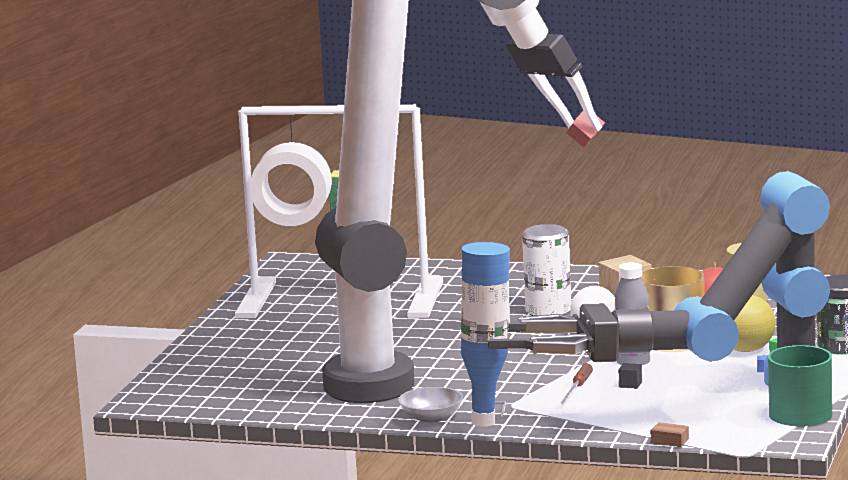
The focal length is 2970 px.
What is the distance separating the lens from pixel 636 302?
4.002 metres

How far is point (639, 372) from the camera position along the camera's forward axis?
3.953m

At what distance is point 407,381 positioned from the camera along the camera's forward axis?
397.3 cm

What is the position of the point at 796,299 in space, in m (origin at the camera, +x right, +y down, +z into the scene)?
(0.484, 0.077, 3.861)

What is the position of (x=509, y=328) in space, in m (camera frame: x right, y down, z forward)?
(0.109, 0.113, 3.805)

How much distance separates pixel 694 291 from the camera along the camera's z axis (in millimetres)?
4058

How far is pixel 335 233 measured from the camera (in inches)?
154.37

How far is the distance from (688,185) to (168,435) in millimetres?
3525

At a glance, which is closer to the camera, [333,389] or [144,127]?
[333,389]

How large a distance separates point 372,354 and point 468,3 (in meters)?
4.011

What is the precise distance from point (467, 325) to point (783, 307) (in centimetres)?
43.8

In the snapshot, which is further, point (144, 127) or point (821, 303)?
point (144, 127)

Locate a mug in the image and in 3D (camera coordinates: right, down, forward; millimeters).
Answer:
[800, 385], at (478, 185, 3773)

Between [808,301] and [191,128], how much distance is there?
3902 millimetres

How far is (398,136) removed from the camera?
25.781 feet

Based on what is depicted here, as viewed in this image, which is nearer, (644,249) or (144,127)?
(644,249)

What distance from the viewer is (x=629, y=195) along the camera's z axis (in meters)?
7.245

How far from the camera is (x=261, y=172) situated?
4.265 metres
